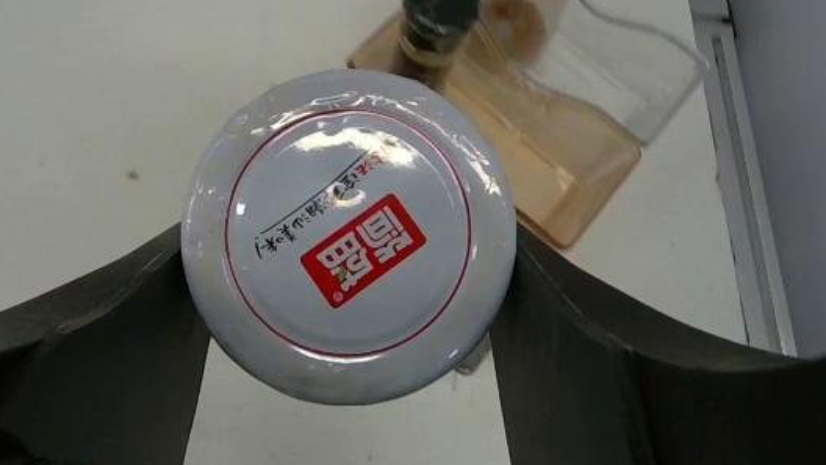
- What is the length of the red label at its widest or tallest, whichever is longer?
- ~0.020 m
